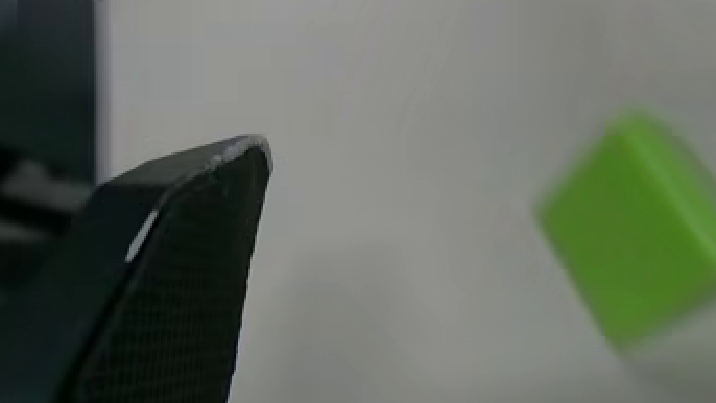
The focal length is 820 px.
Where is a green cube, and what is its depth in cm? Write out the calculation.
Position in the image: (641, 226)
Endpoints: (593, 148), (692, 305)
Span in the image = sqrt((692 - 593)^2 + (305 - 148)^2) = 186 px
Physical span: about 3.1 cm
Distance = focal length * physical span / span in the image = 820 * 3.1 / 186 = 13.7 cm
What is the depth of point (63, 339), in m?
0.058
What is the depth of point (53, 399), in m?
0.054
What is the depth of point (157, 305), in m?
0.067
